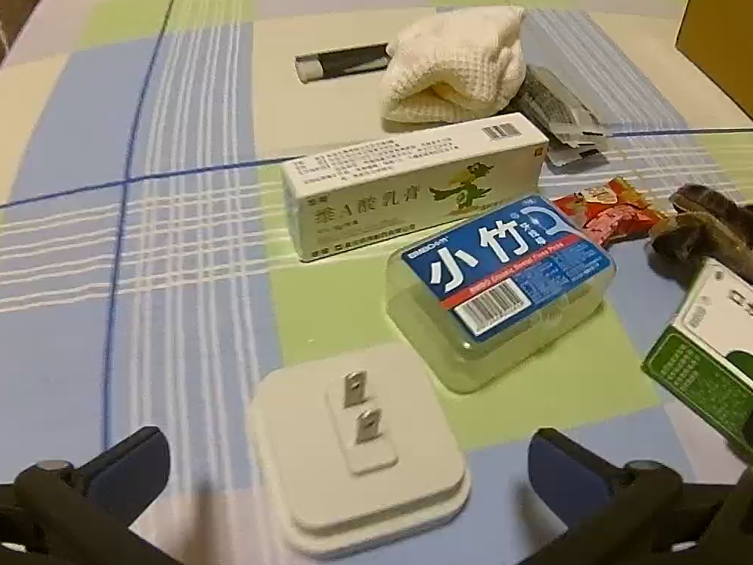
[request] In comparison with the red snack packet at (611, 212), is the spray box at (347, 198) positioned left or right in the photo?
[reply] left
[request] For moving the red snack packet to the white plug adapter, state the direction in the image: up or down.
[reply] down
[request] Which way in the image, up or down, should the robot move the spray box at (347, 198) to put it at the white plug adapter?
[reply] down
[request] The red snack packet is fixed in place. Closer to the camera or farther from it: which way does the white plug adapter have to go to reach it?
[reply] farther
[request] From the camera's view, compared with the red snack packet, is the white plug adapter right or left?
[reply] left
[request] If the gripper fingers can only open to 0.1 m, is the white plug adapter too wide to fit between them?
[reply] no
